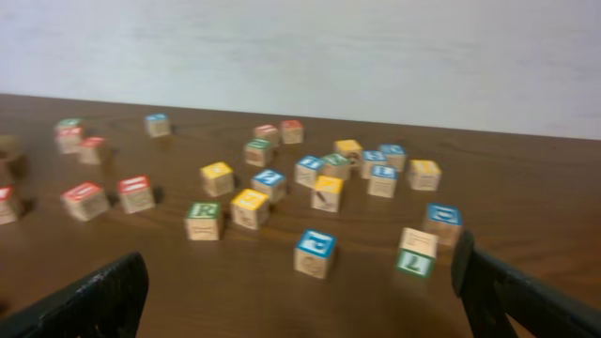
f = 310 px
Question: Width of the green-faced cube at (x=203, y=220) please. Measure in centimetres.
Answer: ~3.6 cm

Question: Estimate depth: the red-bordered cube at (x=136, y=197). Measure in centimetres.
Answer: ~35.4 cm

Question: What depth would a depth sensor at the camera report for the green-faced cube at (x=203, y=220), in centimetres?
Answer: ~31.4 cm

